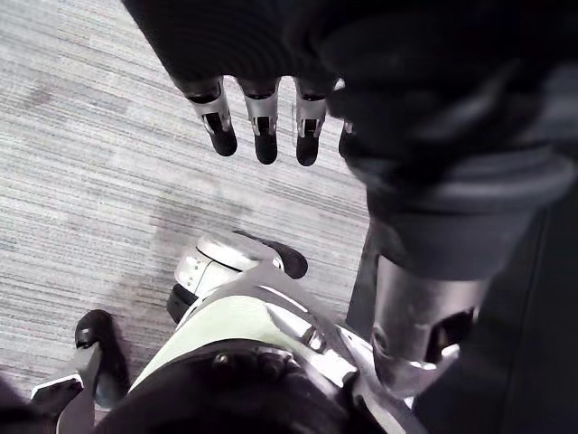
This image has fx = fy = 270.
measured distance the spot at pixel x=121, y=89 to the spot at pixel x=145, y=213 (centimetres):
25.3
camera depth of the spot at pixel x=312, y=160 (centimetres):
19.4
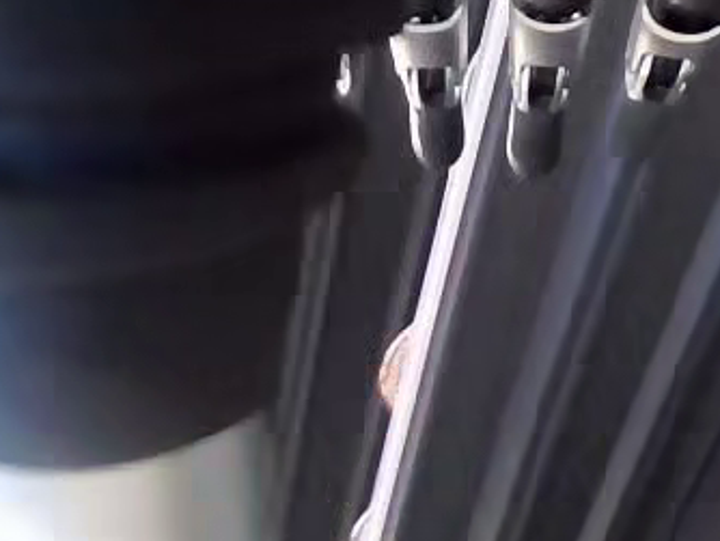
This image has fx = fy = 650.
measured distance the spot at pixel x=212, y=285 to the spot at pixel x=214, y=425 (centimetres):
1.8
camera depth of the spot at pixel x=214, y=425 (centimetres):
7.4
